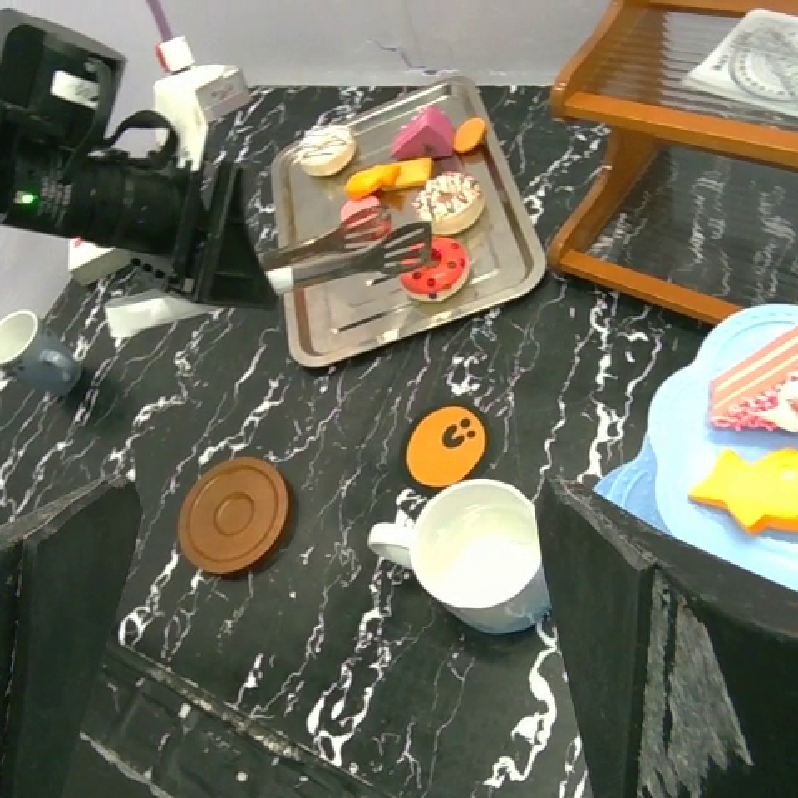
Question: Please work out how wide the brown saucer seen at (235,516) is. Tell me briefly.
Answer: I'd estimate 0.109 m.

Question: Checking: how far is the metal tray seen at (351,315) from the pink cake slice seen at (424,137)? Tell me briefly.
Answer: roughly 0.219 m

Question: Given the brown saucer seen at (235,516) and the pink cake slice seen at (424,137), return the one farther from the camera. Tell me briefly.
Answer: I'd go with the pink cake slice.

